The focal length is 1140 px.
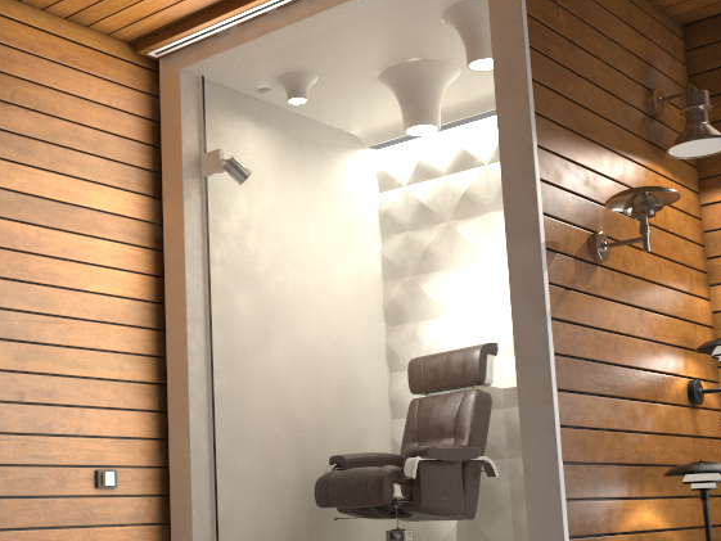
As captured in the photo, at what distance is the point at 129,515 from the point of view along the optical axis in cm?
514

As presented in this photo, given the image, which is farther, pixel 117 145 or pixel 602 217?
pixel 117 145

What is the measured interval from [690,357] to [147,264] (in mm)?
2590

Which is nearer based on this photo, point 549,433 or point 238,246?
point 549,433

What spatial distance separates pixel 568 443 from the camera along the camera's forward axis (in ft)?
14.0

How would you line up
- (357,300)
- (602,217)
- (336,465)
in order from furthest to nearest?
1. (357,300)
2. (336,465)
3. (602,217)

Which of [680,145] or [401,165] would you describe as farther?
[401,165]

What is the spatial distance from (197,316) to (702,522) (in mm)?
2489

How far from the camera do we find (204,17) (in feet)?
17.7

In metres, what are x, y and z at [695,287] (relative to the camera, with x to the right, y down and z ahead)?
(1.58, 0.08, 5.59)

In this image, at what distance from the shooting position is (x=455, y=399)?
19.2ft

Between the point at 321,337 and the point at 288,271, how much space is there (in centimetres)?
42

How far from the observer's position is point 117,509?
5.09m

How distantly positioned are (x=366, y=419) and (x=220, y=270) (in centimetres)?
137

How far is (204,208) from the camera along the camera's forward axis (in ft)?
18.5

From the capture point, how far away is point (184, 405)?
534 cm

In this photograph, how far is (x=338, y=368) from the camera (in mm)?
6328

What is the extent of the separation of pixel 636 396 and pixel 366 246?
2307 mm

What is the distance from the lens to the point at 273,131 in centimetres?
621

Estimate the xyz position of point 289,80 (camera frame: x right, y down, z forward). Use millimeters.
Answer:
(-364, -967, 5850)

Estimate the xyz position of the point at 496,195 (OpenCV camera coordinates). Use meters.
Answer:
(0.75, -0.41, 6.45)

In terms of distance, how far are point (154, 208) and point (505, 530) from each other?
252 centimetres

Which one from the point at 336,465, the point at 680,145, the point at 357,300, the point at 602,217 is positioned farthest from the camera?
the point at 357,300
